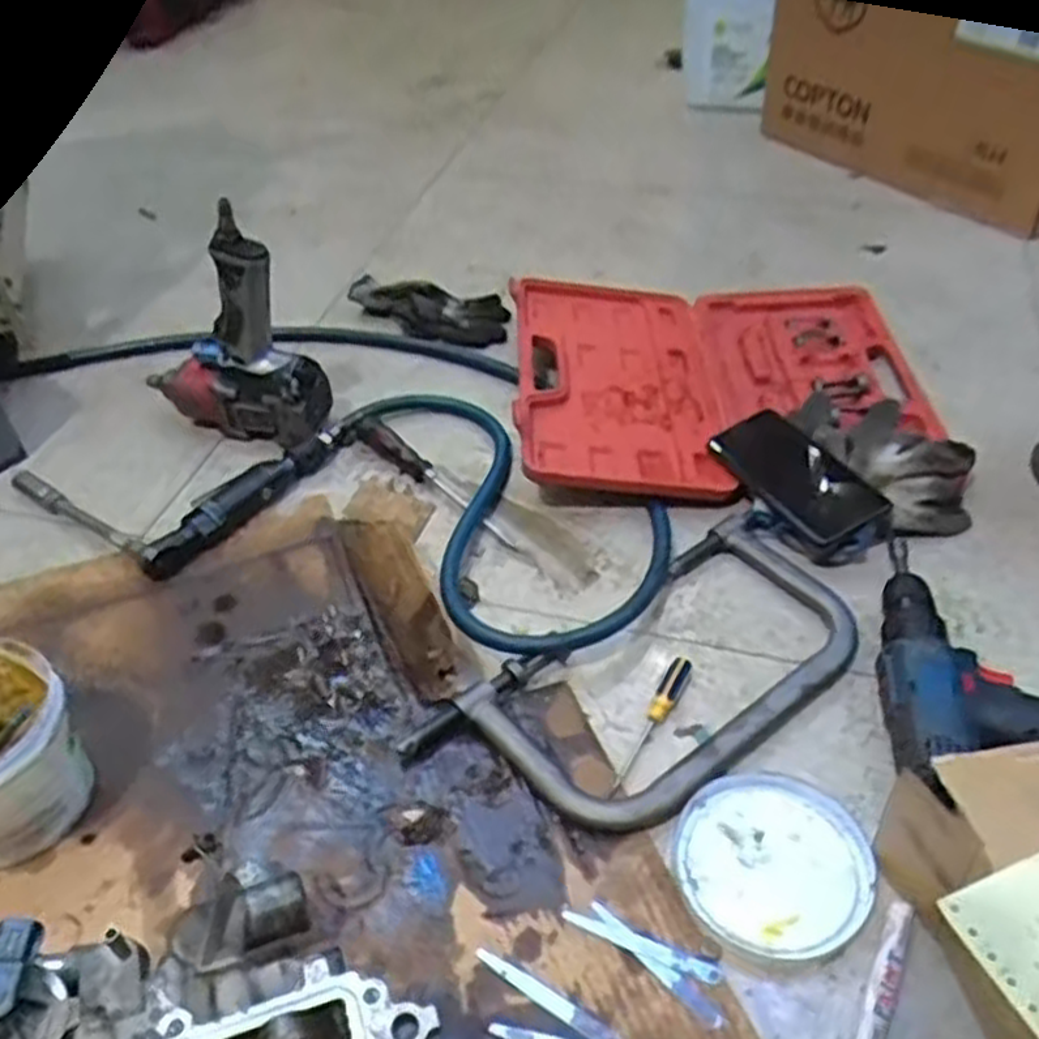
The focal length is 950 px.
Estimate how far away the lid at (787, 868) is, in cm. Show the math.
Opposite edges: (671, 868), (876, 868)
True size across the view ≈ 13.1 cm
Apparent size = 876 − 671 = 205 px
Depth = focal length × true size / apparent size = 950 × 13.1 / 205 = 60.7 cm
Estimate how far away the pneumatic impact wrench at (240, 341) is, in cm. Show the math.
Opposite edges: (266, 248), (196, 425)
True size across the view ≈ 18.2 cm
Apparent size = √((266 − 196)² + (425 − 248)²) = 190 px
Depth = focal length × true size / apparent size = 950 × 18.2 / 190 = 91.0 cm
